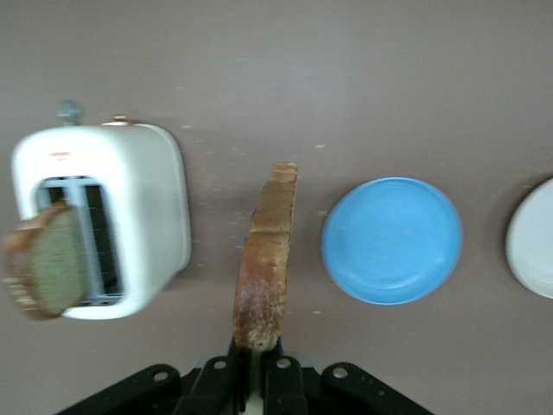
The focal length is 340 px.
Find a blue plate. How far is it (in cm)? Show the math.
Pixel: (392, 235)
Endpoints: (322, 240), (461, 240)
Apparent size = 461 - 322 = 139 px
Real size ≈ 20.2 cm
Distance from the camera = focal length · real size / apparent size = 340 · 20.2 / 139 = 49.4 cm
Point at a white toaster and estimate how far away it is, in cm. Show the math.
Pixel: (119, 172)
Endpoints: (92, 126), (115, 317)
Apparent size = √((115 - 92)² + (317 - 126)²) = 192 px
Real size ≈ 21.5 cm
Distance from the camera = focal length · real size / apparent size = 340 · 21.5 / 192 = 38.1 cm
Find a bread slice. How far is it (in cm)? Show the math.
Pixel: (45, 255)
Endpoints: (34, 217), (55, 316)
Apparent size = √((55 - 34)² + (316 - 217)²) = 101 px
Real size ≈ 10.0 cm
Distance from the camera = focal length · real size / apparent size = 340 · 10.0 / 101 = 33.7 cm
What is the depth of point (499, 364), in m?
0.559
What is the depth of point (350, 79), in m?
0.465
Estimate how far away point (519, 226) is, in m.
0.494
